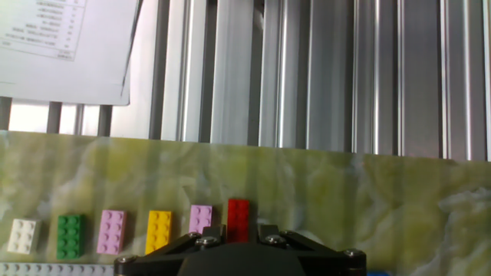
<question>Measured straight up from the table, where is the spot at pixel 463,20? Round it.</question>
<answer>It's 0 cm up.</answer>
